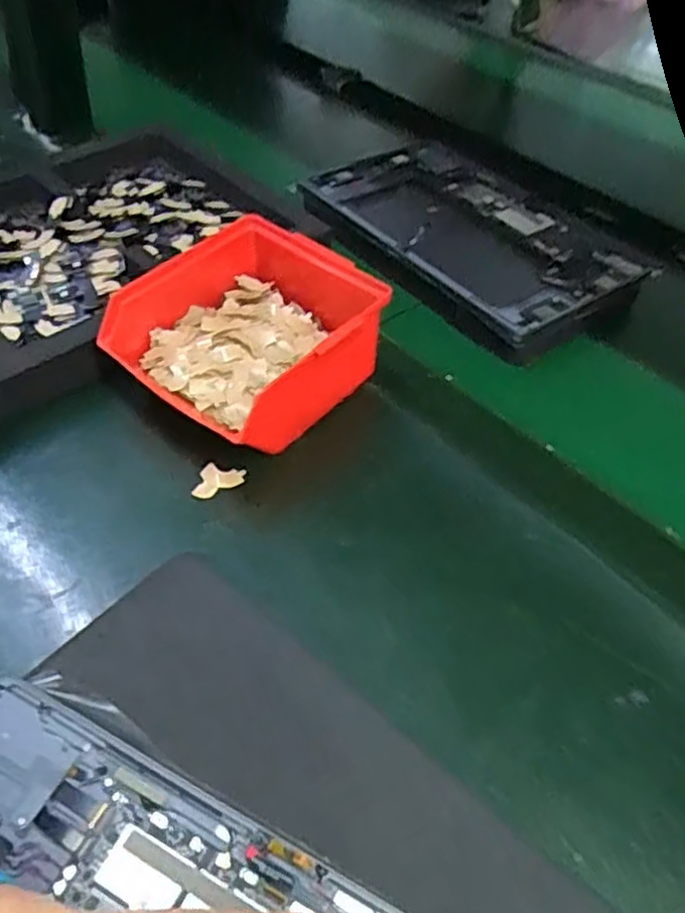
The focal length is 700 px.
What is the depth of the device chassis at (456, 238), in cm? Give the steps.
Opposite edges: (320, 172), (600, 324)
True size ≈ 25.6 cm
Size in the image = sqrt((600 - 320)^2 + (324 - 172)^2) = 319 px
Distance from the camera = focal length * true size / size in the image = 700 * 25.6 / 319 = 56.2 cm
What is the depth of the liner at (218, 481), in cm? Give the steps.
Opposite edges: (191, 494), (246, 471)
True size ≈ 3.4 cm
Size in the image = sqrt((246 - 191)^2 + (494 - 471)^2) = 60 px
Distance from the camera = focal length * true size / size in the image = 700 * 3.4 / 60 = 39.7 cm
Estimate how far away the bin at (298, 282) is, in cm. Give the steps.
Opposite edges: (154, 267), (352, 393)
True size ≈ 14.5 cm
Size in the image = sqrt((352 - 154)^2 + (393 - 267)^2) = 235 px
Distance from the camera = focal length * true size / size in the image = 700 * 14.5 / 235 = 43.2 cm
